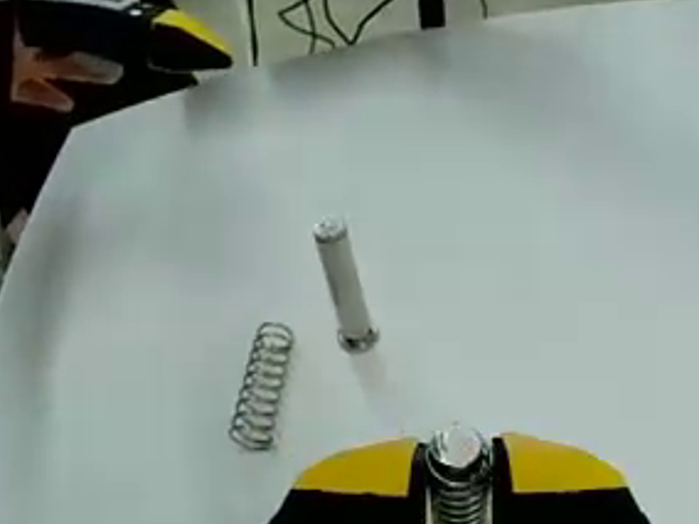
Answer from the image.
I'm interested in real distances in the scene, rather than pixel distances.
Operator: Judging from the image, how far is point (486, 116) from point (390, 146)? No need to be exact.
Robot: 8 cm
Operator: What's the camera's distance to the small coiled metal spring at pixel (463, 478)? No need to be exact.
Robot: 11 cm
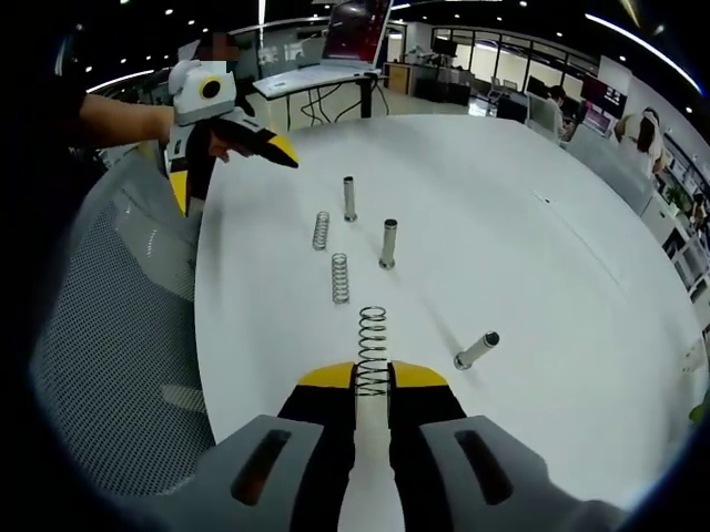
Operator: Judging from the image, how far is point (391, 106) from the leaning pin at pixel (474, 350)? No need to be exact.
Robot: 435 cm
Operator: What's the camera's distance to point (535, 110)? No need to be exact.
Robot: 150 cm
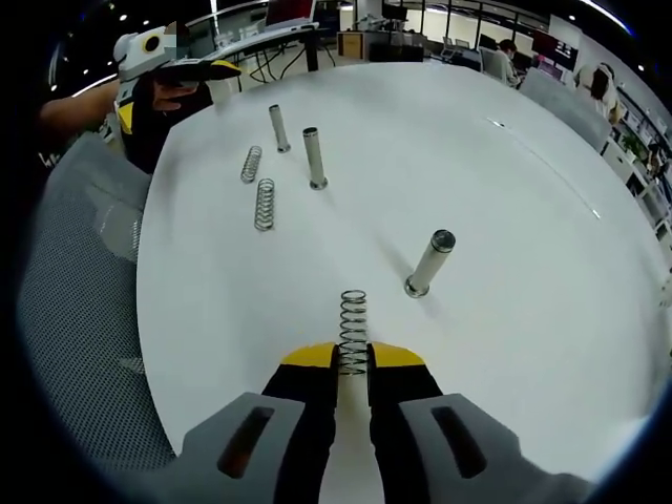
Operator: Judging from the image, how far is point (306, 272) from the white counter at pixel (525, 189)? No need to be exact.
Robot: 26 cm
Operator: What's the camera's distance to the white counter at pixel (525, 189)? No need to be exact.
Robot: 19 cm
